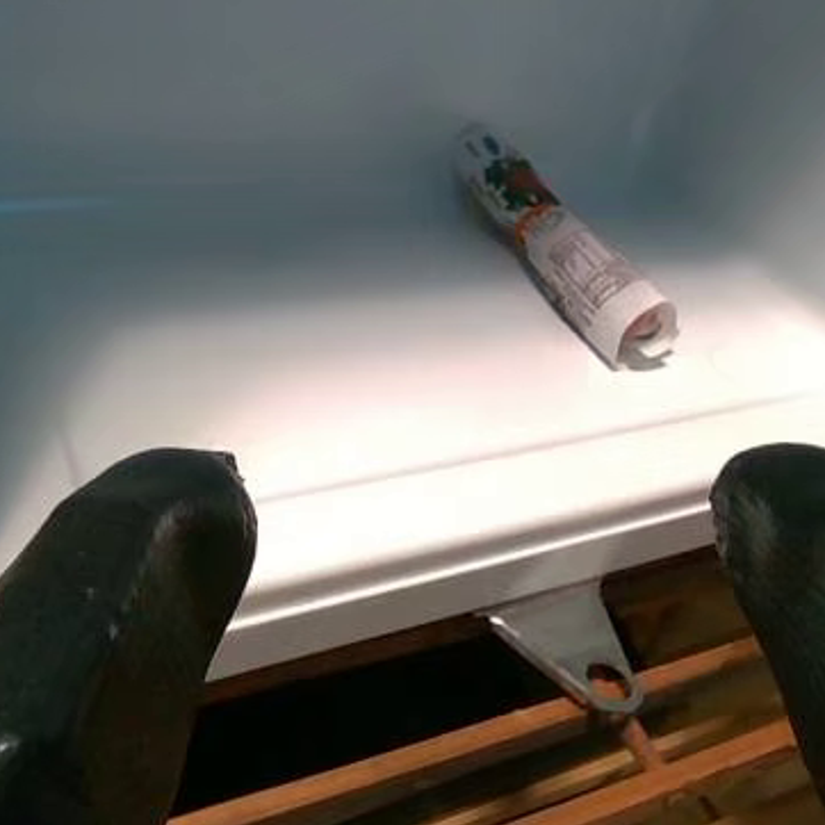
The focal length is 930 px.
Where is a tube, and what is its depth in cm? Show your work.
Pixel: (568, 251)
Edge pixels: (531, 281), (587, 224)
Size in pixels = √((587 - 531)² + (281 - 224)²) = 80 px
Real size ≈ 3.2 cm
Depth = focal length · real size / size in pixels = 930 · 3.2 / 80 = 37.2 cm
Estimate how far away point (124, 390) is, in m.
0.291
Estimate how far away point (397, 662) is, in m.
0.292
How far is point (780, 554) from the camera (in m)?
0.088
